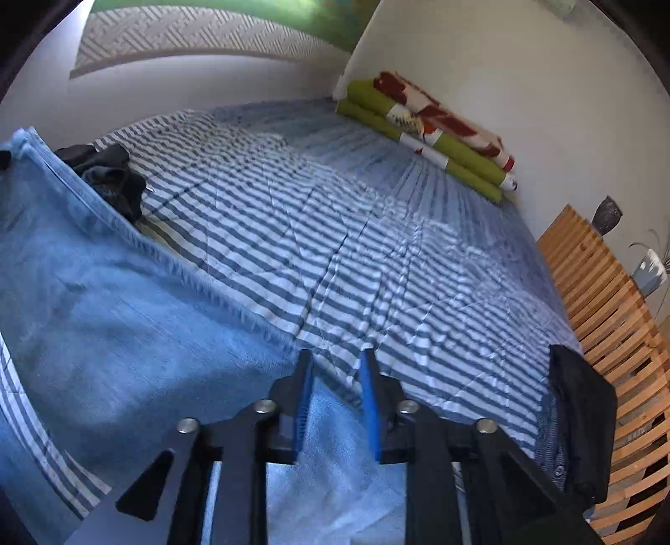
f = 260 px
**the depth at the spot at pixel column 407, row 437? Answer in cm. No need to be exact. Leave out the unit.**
7

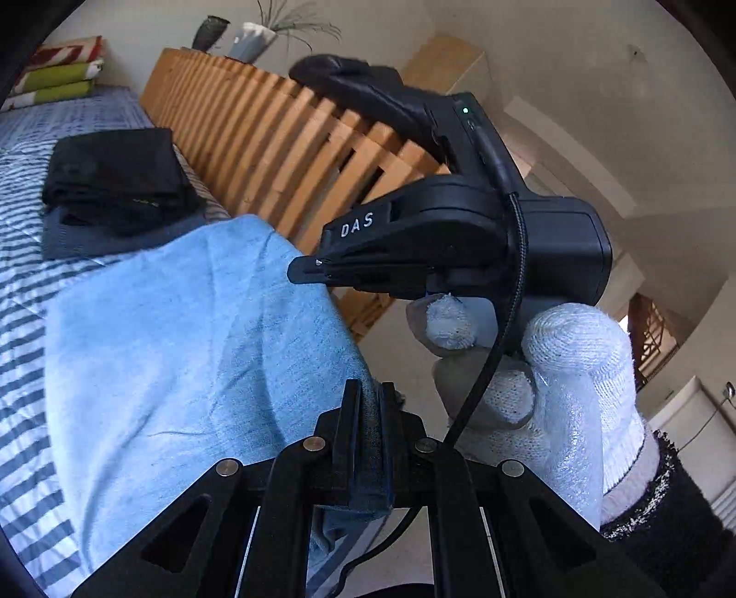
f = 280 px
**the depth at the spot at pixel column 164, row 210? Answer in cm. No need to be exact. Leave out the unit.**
32

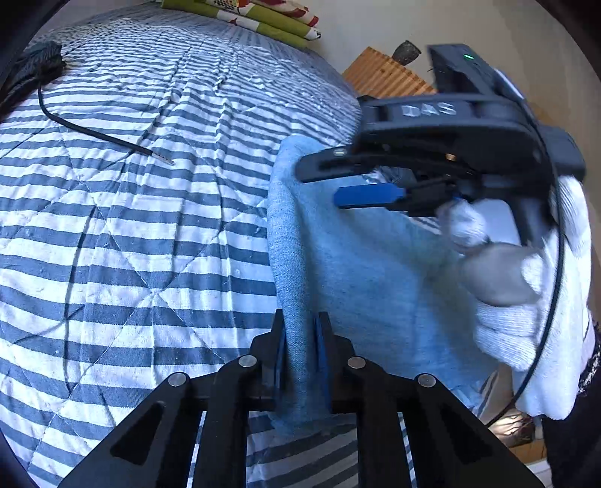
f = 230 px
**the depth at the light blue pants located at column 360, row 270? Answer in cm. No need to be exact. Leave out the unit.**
17

